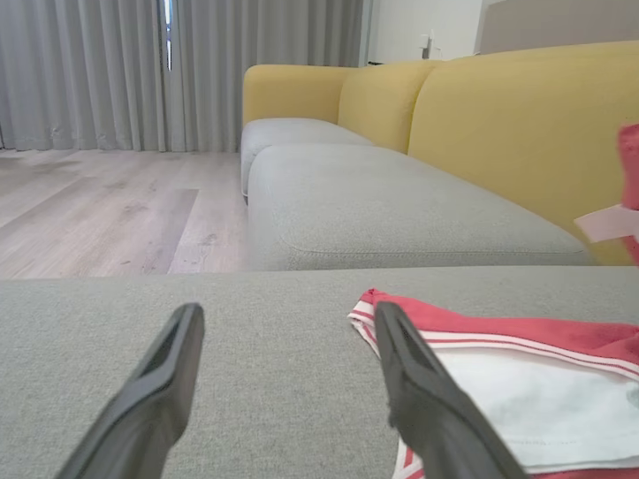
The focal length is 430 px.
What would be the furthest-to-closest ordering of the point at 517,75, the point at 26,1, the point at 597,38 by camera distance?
1. the point at 26,1
2. the point at 597,38
3. the point at 517,75

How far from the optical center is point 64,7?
3154 millimetres

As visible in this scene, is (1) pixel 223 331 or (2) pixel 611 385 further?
(1) pixel 223 331

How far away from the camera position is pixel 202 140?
11.866 feet

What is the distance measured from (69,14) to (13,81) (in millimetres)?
675

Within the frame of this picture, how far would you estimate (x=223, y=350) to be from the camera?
302 millimetres

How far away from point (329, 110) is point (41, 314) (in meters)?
2.64

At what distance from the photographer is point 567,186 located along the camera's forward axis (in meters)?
0.88

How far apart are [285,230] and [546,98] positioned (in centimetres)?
64.8

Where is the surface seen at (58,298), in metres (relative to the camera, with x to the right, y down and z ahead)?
(-0.243, 0.054, 0.379)

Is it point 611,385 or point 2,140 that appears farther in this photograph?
point 2,140

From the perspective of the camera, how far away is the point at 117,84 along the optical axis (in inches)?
132.84

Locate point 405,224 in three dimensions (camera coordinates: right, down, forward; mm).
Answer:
(140, -24, 734)

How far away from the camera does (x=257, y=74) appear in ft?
9.08

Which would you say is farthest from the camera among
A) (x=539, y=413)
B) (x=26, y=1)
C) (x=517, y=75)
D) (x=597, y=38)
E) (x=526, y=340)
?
(x=26, y=1)

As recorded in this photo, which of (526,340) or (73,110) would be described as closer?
(526,340)

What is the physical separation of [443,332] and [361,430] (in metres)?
0.10

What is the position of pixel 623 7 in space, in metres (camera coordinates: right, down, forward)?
(0.761, -0.581, 1.162)

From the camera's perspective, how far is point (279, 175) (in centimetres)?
110.0

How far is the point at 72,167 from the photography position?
9.133 ft

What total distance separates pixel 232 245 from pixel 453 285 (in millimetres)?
1248

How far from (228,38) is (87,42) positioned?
106.6 cm

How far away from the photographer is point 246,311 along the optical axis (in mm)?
361
